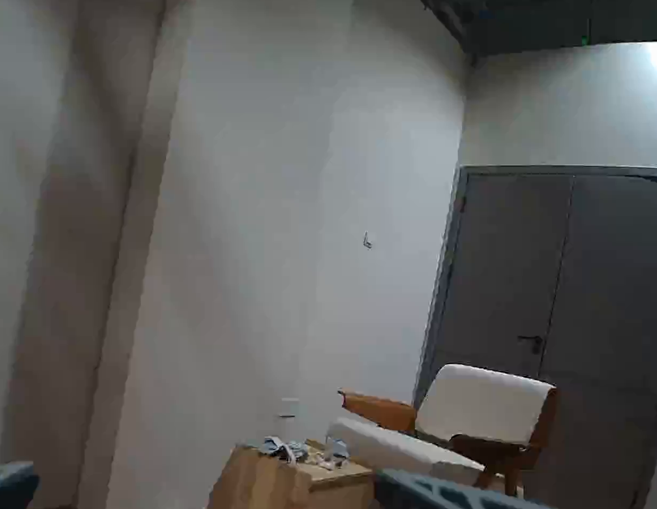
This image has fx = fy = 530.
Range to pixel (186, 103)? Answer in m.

1.774 meters or so.

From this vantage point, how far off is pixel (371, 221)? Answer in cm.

328.0 centimeters or so.

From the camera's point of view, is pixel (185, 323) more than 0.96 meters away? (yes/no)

yes

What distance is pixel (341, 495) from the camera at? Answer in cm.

Depth: 161.4 centimeters.

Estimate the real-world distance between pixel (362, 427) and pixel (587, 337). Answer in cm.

Straight line: 196.4 centimeters.

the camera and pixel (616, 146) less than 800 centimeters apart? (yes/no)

yes

